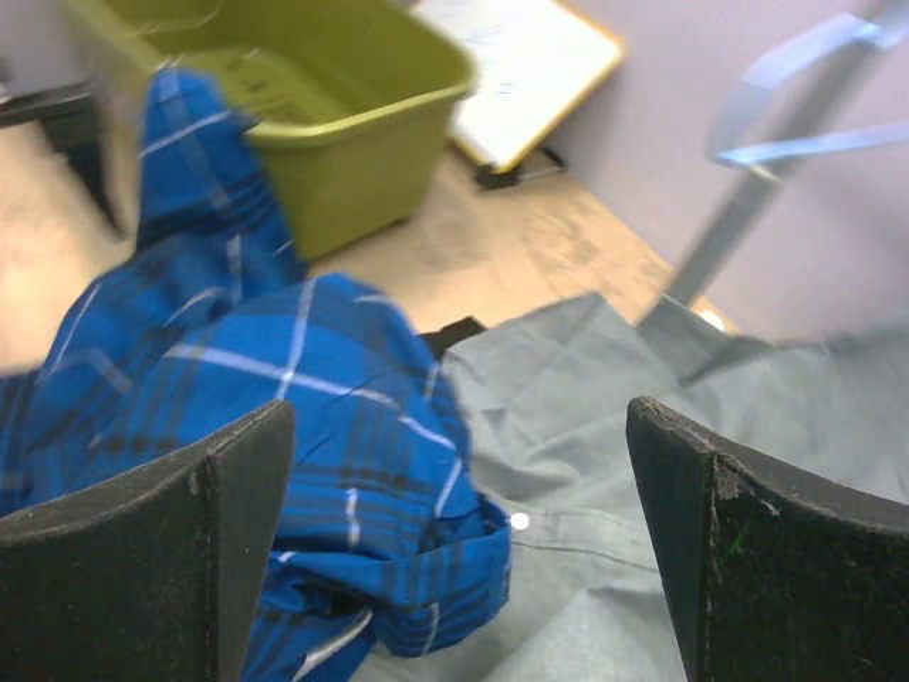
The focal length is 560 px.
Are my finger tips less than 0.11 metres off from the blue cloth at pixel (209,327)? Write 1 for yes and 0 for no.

0

